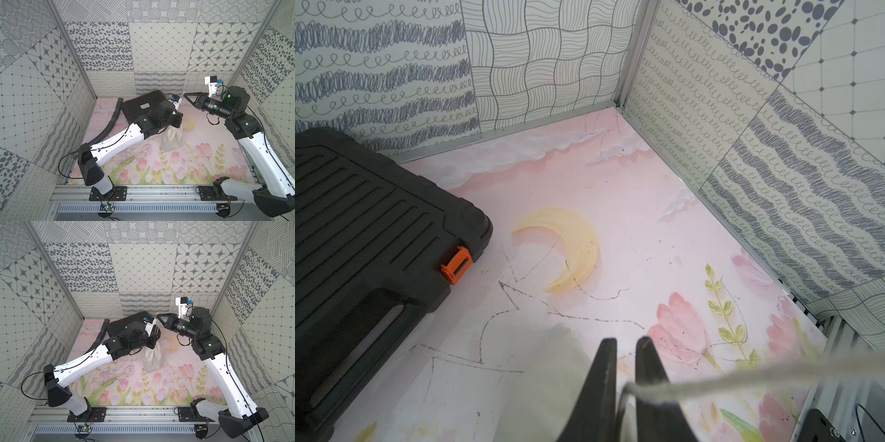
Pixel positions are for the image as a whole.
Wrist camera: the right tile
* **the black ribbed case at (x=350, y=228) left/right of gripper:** left
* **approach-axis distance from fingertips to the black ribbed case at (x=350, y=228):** 7.7 inches
